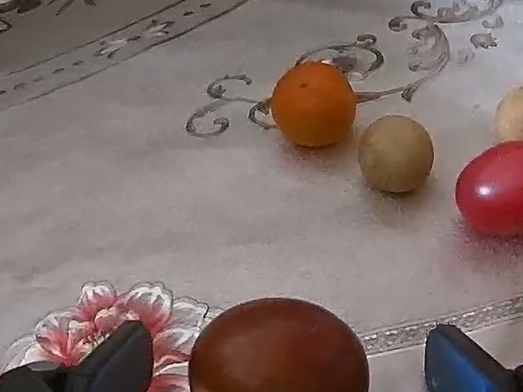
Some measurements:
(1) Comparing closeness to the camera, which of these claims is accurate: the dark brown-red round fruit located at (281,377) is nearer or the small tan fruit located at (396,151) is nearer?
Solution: the dark brown-red round fruit is nearer
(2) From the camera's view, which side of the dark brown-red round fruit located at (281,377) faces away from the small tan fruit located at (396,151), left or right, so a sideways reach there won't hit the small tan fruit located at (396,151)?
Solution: left
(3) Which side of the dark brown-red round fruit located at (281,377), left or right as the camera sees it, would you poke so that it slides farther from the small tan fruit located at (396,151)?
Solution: right
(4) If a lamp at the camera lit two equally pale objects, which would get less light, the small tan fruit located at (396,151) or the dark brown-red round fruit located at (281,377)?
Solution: the small tan fruit
